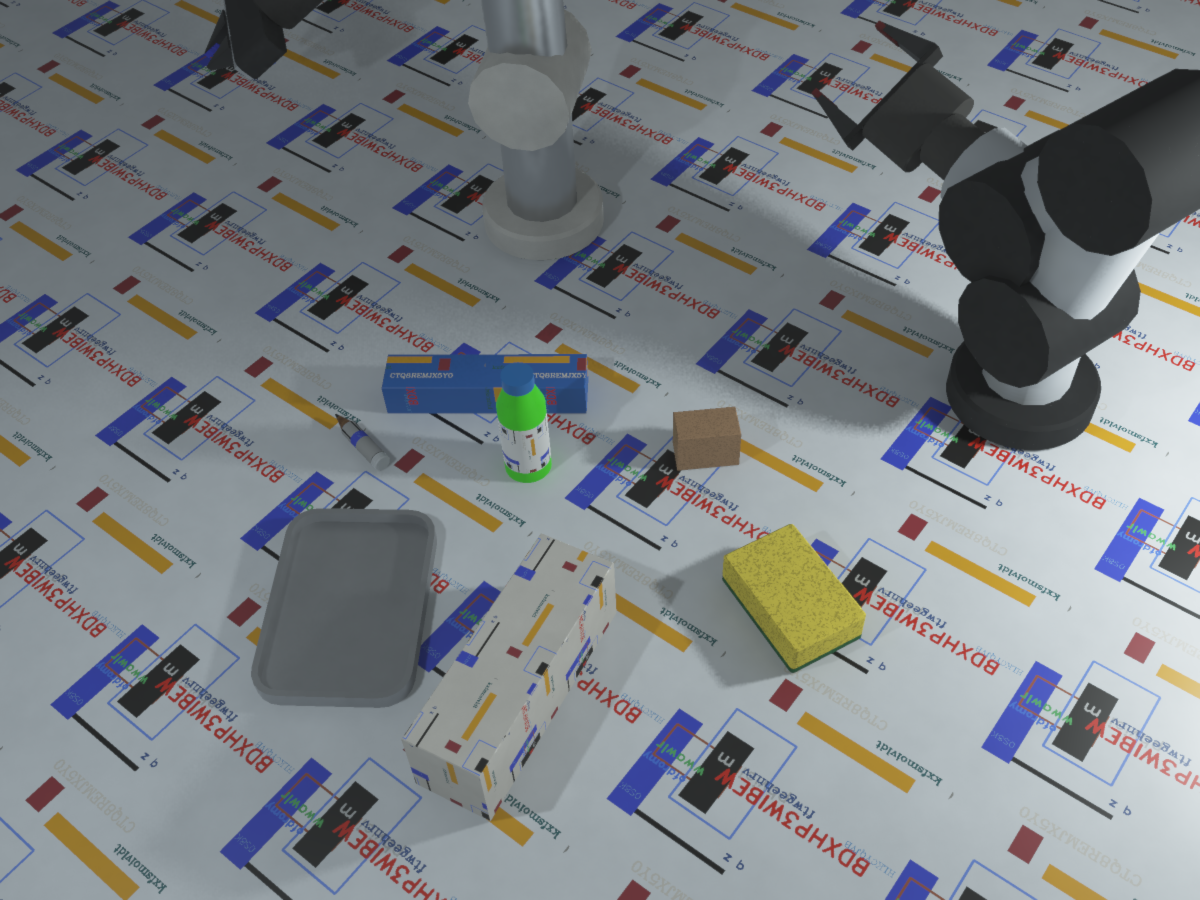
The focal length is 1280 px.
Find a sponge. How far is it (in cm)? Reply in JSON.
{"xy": [793, 597], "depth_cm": 110.0}
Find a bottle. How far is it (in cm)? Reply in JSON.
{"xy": [523, 425], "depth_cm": 117.4}
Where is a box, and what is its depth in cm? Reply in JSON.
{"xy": [479, 382], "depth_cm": 127.3}
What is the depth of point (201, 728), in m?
1.08
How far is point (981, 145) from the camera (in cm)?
115.0
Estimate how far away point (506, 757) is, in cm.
100.0
